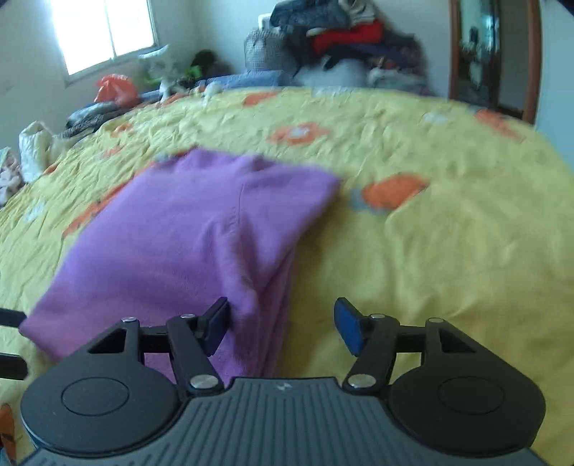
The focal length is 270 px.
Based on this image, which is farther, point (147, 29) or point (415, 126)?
point (147, 29)

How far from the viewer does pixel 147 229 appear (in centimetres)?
21.2

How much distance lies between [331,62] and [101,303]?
206.2 cm

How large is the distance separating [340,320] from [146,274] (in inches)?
5.54

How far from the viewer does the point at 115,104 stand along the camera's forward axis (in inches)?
45.19

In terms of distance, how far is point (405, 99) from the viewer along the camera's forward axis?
20.08 inches

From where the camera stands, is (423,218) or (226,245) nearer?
(226,245)

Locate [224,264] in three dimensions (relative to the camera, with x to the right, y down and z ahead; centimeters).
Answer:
(-3.8, 1.4, 16.5)

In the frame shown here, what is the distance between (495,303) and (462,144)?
0.29 m

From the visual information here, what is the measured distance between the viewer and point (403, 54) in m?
1.47

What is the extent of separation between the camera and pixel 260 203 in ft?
0.71

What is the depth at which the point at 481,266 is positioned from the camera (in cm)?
16.4

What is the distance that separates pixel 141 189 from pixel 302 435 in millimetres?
294

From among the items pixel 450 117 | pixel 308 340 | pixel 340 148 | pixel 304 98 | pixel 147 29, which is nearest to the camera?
pixel 308 340

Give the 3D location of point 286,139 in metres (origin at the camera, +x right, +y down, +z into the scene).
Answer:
(0.002, -0.153, 0.383)

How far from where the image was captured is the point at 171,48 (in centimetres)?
216.3

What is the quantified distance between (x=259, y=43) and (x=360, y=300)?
2045mm

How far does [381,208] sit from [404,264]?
0.229ft

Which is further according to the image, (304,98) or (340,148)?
(304,98)

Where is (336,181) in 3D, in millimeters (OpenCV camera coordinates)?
(51, -59, 257)

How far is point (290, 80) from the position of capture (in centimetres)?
97.0

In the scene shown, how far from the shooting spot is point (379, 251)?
0.20 m

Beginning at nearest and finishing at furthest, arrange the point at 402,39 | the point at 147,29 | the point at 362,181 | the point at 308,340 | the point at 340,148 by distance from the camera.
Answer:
the point at 308,340, the point at 362,181, the point at 340,148, the point at 402,39, the point at 147,29
